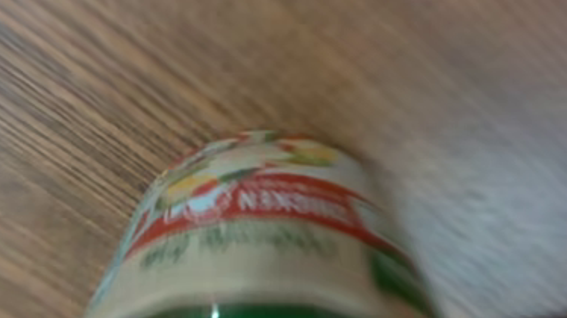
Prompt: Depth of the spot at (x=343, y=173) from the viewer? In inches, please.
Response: 4.2 inches

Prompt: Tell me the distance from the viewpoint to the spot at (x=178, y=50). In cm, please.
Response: 10.8 centimeters

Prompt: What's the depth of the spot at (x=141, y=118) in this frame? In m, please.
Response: 0.114 meters

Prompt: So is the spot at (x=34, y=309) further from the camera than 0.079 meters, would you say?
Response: Yes

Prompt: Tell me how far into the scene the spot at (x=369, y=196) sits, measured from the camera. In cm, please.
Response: 10.9 centimeters

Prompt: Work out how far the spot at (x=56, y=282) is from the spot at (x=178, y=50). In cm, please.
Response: 7.7 centimeters

